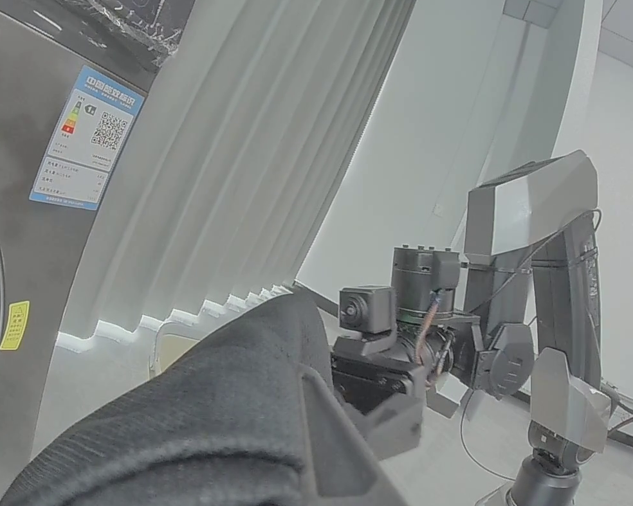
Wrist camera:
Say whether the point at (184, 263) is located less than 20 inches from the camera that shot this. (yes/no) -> No.
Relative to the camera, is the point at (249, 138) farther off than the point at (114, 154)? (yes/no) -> Yes.
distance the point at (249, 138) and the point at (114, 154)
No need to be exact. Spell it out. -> Thirty-eight inches.
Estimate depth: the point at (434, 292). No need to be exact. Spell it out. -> Ten inches.
